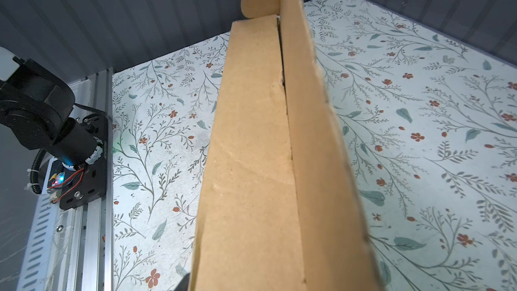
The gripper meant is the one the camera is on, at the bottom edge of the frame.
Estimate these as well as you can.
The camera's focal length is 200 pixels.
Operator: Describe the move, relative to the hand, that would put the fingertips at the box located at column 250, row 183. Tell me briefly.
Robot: 0.3 centimetres right, 3.6 centimetres up and 2.7 centimetres forward.
